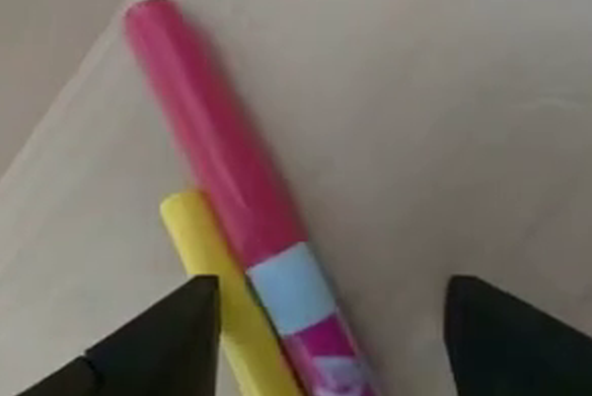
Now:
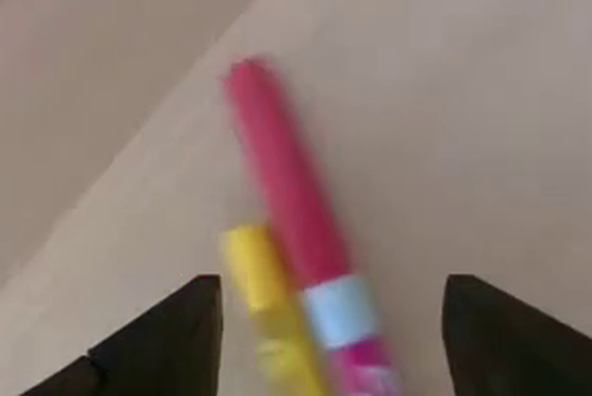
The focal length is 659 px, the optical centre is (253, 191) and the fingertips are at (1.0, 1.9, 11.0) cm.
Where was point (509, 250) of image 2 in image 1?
[488, 205]
